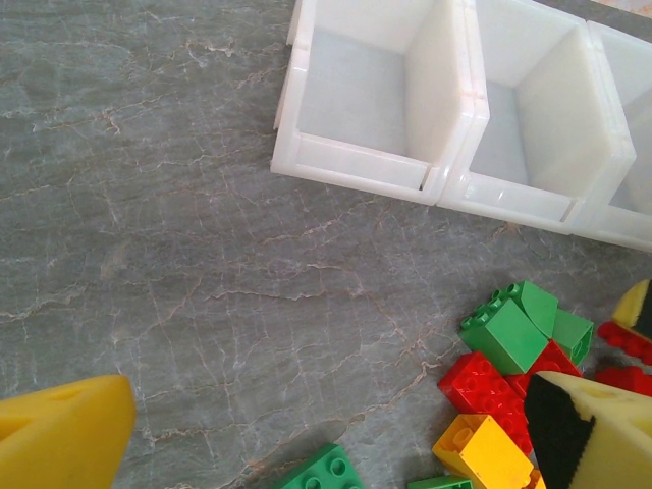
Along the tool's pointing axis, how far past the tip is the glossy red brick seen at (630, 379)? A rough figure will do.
About 15 cm, forward only.
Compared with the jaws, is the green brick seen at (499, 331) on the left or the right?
My answer: right.
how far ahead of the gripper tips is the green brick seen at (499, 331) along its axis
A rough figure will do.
Roughly 14 cm ahead of the tips.
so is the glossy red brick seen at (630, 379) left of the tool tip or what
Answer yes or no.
No.
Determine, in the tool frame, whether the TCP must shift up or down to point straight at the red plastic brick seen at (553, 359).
Shift down.
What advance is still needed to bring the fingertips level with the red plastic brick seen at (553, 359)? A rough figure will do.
14 cm more.
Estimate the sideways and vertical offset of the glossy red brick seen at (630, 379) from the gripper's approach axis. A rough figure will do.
Move 22 cm right and 14 cm down.
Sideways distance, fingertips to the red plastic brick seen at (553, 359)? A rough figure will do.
16 cm right, more or less.
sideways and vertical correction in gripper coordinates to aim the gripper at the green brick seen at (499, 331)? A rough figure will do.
It's 11 cm right and 9 cm down.
